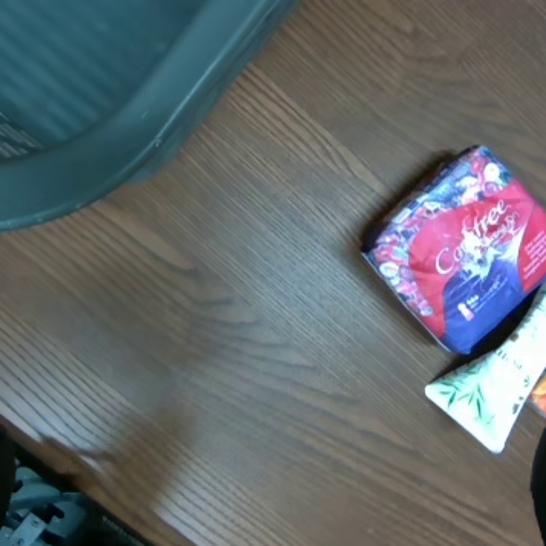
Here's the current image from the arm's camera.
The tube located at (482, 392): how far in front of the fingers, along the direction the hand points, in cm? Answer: approximately 25.1 centimeters
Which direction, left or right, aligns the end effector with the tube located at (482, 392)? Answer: right
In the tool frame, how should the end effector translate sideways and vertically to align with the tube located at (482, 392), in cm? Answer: right 17.7 centimeters; down 19.0 centimeters
